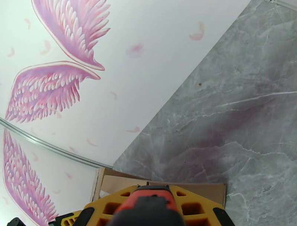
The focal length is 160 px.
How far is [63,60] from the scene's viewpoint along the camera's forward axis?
47.1 cm

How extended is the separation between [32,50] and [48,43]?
3.76 inches

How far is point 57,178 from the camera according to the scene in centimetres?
71.4

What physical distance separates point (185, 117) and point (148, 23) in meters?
0.301

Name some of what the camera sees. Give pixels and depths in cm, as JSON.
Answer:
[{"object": "cutter handle", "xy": [148, 206], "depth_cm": 6.5}]

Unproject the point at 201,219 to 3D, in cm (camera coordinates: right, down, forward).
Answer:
(2.1, 4.6, 5.3)

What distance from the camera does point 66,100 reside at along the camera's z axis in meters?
0.593

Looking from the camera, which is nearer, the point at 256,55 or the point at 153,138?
the point at 256,55

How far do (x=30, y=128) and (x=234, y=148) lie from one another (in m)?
0.999

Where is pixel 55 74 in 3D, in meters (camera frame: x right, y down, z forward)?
(-0.378, -0.149, 0.509)

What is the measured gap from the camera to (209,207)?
0.201 ft

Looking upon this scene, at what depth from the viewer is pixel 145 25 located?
1.358 feet

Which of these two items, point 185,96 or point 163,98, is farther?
point 163,98

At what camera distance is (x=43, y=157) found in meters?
0.735

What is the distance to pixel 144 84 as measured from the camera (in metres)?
0.556

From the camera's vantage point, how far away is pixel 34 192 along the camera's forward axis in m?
0.566

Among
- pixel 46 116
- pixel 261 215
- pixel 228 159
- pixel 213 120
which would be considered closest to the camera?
pixel 261 215

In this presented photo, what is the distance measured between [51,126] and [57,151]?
198mm
